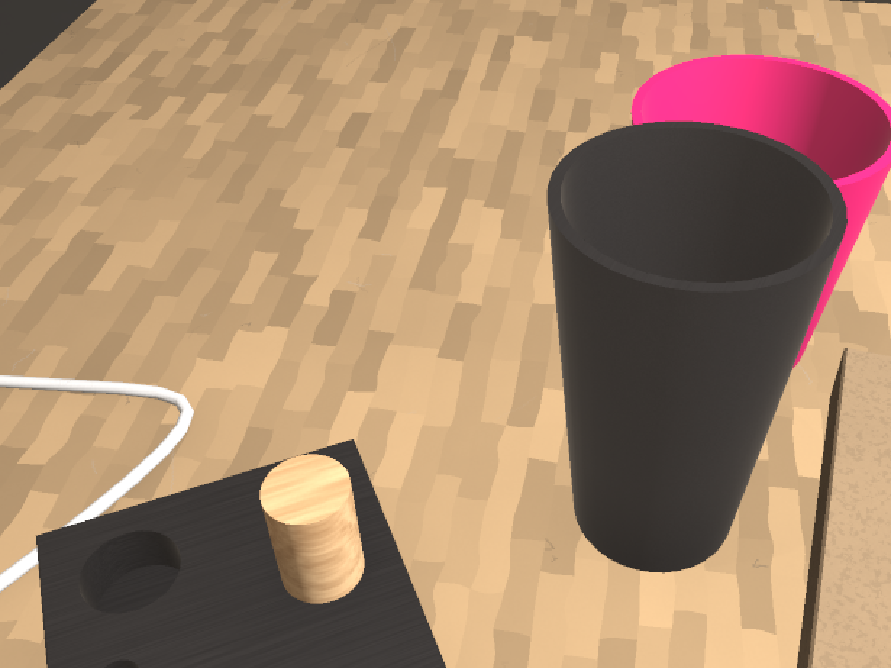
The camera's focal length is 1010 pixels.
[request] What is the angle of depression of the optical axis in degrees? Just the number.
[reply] 42
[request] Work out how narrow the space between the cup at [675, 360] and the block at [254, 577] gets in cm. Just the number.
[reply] 5.1
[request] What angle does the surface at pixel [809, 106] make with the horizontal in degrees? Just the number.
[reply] 82
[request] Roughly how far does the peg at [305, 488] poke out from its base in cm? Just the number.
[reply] 3.1
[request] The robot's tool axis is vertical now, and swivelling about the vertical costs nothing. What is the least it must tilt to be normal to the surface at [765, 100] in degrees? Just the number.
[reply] 82
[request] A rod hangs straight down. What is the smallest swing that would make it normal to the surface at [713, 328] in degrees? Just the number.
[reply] 85
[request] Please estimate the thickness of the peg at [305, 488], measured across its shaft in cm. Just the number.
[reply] 2.0
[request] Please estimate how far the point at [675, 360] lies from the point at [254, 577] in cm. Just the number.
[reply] 11.8
